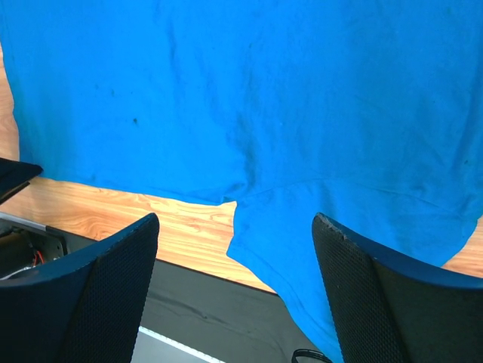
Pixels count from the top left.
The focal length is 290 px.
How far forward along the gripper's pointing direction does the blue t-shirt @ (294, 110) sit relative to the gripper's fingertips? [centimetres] That'd be 12.8 centimetres.
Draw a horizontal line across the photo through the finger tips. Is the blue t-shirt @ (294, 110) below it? No.
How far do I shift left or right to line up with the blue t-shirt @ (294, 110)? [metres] Close to 0.049 metres to the right.
